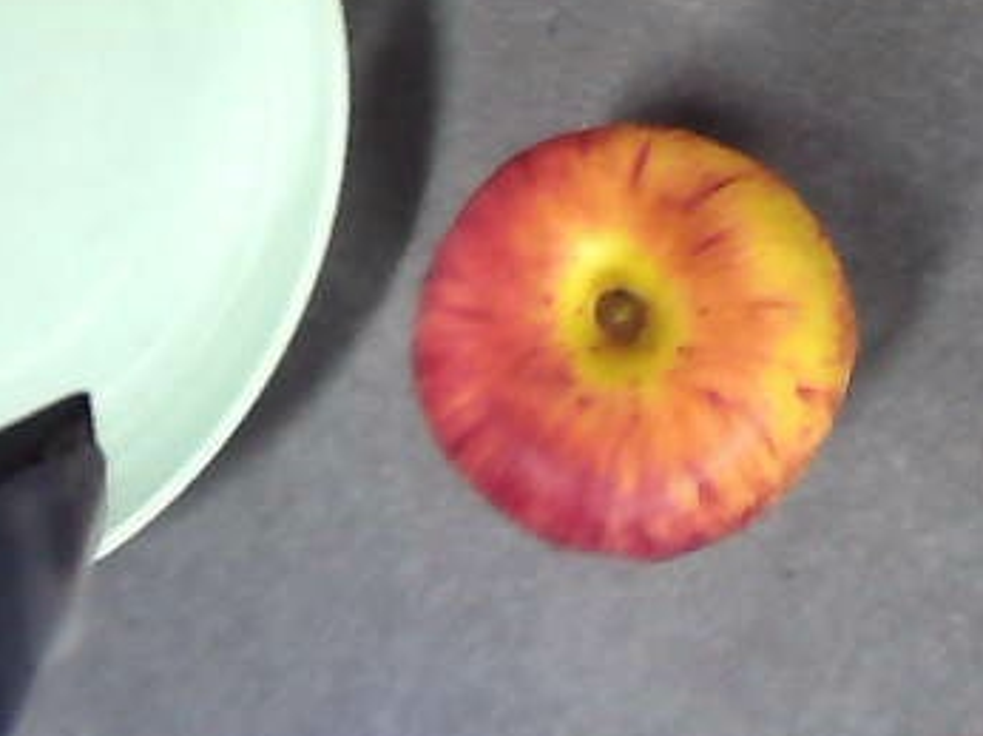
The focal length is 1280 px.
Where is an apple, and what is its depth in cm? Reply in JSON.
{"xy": [634, 316], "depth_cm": 19.5}
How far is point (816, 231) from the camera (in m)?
0.200
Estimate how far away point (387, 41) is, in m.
0.267
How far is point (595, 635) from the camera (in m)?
0.250
